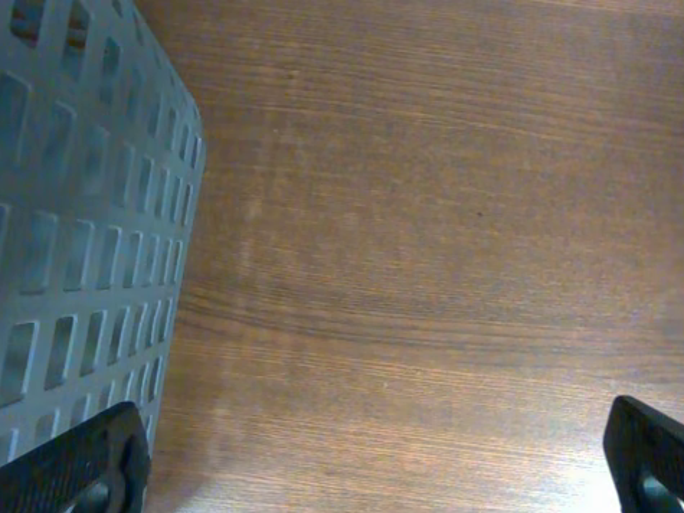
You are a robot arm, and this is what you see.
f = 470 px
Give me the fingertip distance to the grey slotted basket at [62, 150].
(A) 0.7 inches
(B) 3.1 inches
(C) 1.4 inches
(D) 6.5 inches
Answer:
D
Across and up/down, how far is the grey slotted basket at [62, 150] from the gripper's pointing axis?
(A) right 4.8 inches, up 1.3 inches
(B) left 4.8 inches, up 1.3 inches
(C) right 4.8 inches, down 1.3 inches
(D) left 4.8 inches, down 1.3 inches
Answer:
B
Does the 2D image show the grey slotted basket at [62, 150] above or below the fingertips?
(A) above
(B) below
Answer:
A
